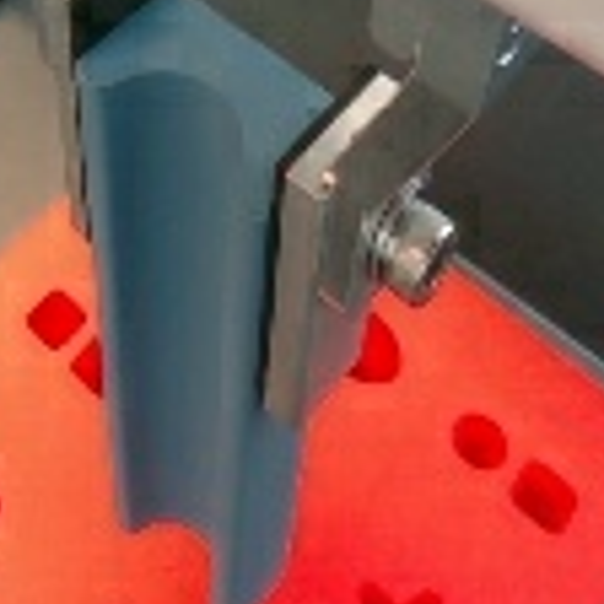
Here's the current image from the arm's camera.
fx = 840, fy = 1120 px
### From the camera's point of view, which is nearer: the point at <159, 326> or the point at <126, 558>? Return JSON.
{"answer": "point at <159, 326>"}

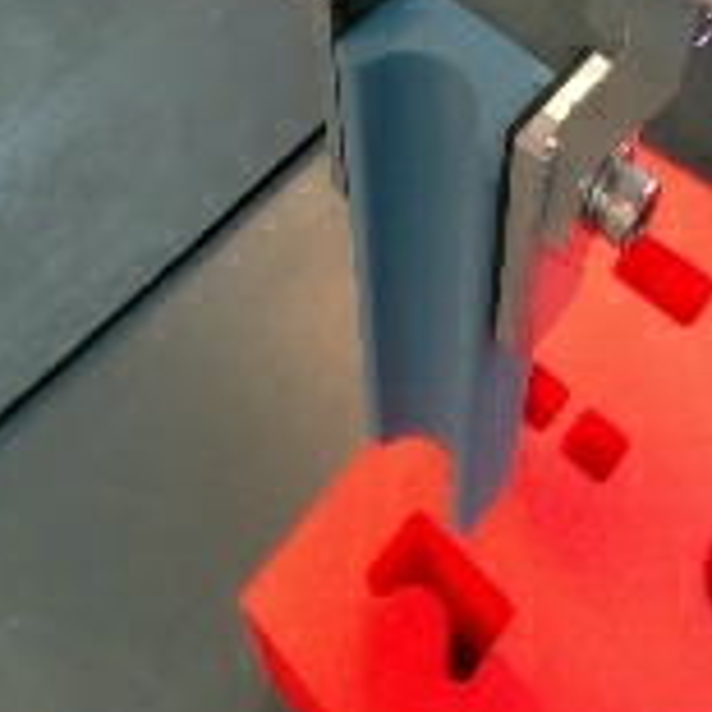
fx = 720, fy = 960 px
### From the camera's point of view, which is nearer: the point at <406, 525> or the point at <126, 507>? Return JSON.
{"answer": "point at <406, 525>"}

